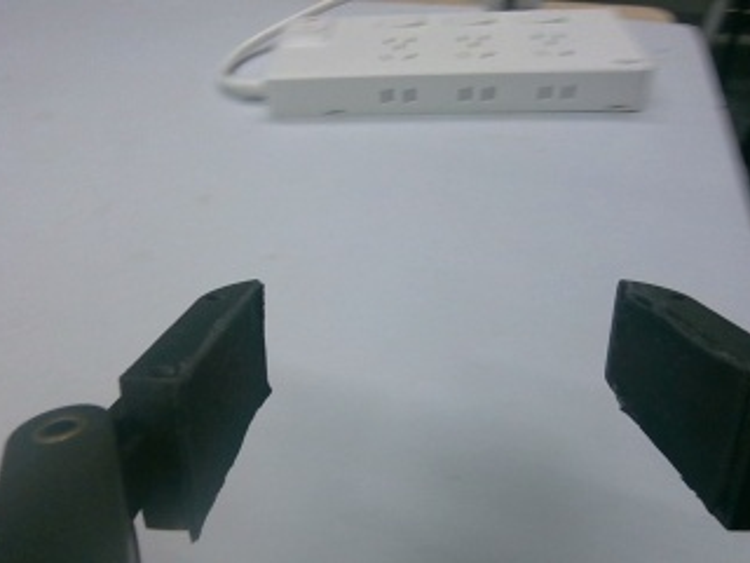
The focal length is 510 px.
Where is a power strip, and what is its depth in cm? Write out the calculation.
Position in the image: (537, 59)
Opposite edges: (270, 66), (647, 58)
Size in pixels = √((647 - 270)² + (66 - 58)²) = 377 px
Actual size ≈ 21.1 cm
Depth = focal length · actual size / size in pixels = 510 · 21.1 / 377 = 28.5 cm
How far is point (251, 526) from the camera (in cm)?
14.1
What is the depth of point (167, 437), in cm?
6.6
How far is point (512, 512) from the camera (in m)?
0.141
